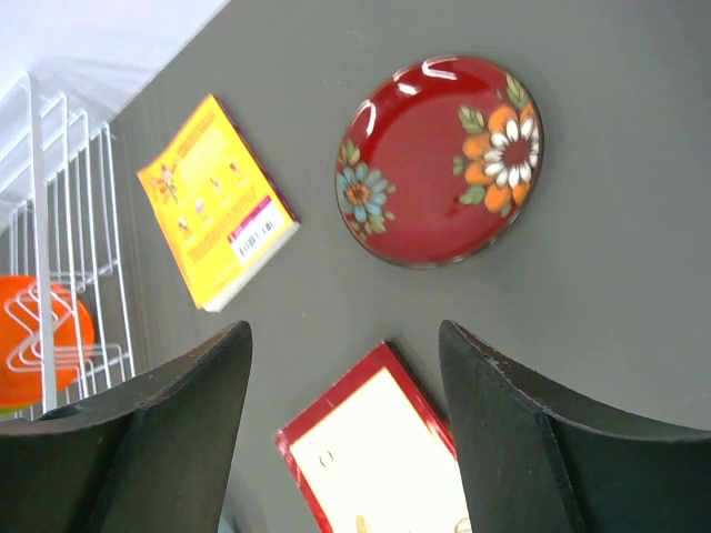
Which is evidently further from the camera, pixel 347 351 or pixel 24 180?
pixel 24 180

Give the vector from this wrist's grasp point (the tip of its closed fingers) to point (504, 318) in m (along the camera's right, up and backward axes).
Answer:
(0.104, -0.012, -0.143)

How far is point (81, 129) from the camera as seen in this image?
0.585 m

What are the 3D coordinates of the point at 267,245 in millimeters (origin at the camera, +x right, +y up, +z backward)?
(-79, 22, -393)

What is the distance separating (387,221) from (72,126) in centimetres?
49.7

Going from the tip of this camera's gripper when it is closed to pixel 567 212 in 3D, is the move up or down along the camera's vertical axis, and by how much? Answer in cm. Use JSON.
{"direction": "up", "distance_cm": 5.7}

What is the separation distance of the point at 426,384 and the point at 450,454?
0.050 metres

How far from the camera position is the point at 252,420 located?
394mm

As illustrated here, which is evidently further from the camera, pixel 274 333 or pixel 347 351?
pixel 274 333

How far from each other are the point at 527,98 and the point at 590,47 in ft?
0.177

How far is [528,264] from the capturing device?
11.35 inches

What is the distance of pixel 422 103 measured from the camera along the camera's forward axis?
1.096ft

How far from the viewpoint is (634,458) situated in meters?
0.047

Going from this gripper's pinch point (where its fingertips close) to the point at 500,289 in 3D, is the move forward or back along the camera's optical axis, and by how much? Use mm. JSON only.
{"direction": "forward", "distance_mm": 147}

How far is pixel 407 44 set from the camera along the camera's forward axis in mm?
359

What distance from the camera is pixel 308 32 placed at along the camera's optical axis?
418 millimetres

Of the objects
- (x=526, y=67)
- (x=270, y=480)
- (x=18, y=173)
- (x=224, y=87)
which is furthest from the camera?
(x=18, y=173)

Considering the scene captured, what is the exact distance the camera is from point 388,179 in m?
0.344

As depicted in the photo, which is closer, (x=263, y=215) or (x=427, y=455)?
(x=427, y=455)

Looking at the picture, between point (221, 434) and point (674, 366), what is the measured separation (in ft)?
0.818

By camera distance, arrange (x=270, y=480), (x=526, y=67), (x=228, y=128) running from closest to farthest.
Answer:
(x=526, y=67) < (x=270, y=480) < (x=228, y=128)

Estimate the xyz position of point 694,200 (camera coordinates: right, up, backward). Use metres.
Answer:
(0.194, 0.040, -0.246)

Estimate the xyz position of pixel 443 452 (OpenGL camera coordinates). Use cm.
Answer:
(5.9, -12.1, -28.8)

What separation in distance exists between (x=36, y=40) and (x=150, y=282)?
0.288 m

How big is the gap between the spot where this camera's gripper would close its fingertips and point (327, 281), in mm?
223

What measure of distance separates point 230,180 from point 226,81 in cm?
12.7

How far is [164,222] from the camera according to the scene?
46.3 cm
